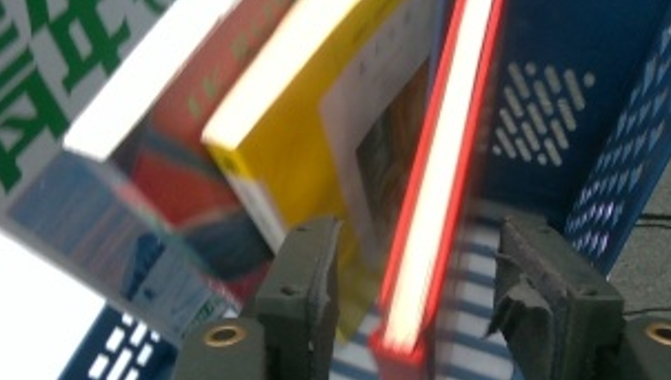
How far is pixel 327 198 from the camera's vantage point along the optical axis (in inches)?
8.73

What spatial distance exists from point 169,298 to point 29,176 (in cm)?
12.6

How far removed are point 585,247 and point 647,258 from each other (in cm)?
90.4

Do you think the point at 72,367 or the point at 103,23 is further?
the point at 72,367

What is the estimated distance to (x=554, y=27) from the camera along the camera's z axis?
0.246 m

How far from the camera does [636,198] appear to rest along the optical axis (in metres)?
0.173

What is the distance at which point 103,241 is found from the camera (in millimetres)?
245

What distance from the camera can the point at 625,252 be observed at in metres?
0.984

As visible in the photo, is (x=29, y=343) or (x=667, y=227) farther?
(x=667, y=227)

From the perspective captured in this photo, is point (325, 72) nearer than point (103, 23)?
Yes

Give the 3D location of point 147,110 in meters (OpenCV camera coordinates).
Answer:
(-0.051, -0.022, 0.139)

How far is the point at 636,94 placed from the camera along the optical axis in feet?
0.741

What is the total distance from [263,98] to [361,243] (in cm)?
13.9

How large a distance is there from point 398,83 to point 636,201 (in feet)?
0.396

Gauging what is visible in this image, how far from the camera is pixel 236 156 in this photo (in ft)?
0.519

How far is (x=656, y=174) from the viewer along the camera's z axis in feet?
0.521

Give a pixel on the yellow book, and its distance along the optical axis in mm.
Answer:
[316,54], 174 mm

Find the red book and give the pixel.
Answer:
(438, 210)

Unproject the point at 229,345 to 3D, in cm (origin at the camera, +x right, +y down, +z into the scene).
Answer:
(-1.4, 2.2, 6.7)
